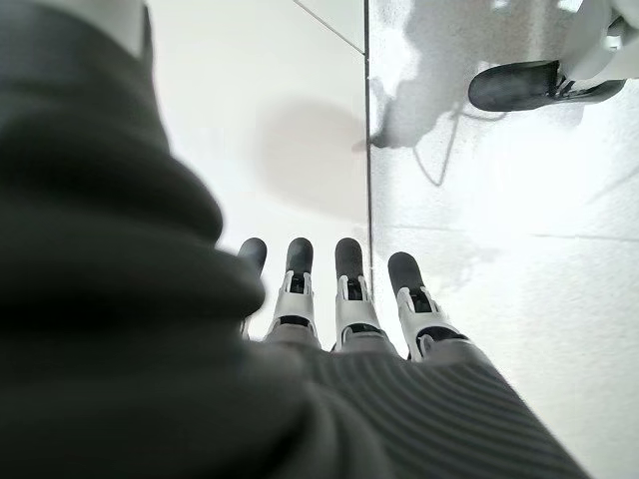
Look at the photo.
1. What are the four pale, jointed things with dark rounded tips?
Robot fingers
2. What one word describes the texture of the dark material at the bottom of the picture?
Ribbed
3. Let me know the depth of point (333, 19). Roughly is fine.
36 centimetres
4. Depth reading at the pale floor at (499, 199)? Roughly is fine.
47 centimetres
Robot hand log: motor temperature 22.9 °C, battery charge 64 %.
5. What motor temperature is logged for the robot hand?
22.9 °C
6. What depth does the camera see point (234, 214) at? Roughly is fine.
23 centimetres
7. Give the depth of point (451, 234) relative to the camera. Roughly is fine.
51 centimetres
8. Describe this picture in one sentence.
A robot hand with dark-tipped fingers and a ribbed dark sleeve is seen from its wrist above a pale, shiny surface, with part of another robotic piece at the top right.
